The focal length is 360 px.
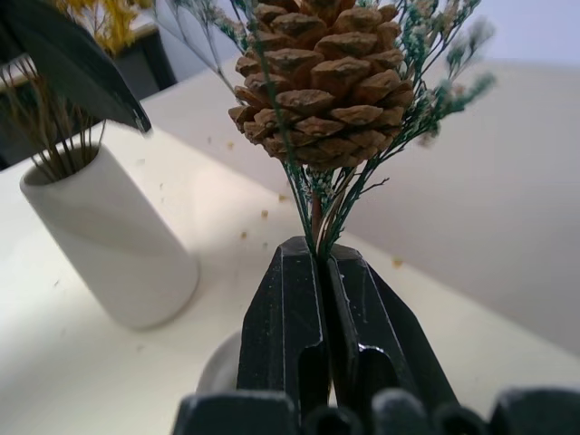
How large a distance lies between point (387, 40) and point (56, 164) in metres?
0.220

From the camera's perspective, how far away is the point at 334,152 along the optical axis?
0.266 ft

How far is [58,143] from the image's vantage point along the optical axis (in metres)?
0.224

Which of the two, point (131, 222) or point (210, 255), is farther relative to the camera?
point (210, 255)

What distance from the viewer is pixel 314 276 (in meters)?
0.074

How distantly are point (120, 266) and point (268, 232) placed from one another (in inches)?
5.18

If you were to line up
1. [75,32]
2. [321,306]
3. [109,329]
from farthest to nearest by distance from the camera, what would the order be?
[109,329] > [75,32] > [321,306]

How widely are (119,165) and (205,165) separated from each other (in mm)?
208

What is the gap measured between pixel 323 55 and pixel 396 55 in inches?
0.67

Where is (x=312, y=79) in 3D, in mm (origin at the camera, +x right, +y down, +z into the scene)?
(6, -31, 79)

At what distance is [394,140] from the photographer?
0.303 feet

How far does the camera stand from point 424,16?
9.7 cm

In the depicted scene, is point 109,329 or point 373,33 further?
point 109,329

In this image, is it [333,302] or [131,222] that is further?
[131,222]

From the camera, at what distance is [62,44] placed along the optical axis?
4.34 inches

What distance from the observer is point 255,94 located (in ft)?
0.284

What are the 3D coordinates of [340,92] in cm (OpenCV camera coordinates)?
(1.2, -2.7, 7.8)

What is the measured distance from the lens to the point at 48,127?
21.3 cm

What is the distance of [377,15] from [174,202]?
0.361 m

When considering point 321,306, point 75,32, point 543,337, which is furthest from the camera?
point 543,337

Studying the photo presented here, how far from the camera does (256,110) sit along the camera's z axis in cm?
8.9

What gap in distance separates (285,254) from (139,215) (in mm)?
204

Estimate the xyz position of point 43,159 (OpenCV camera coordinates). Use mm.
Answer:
(-150, -36, 220)
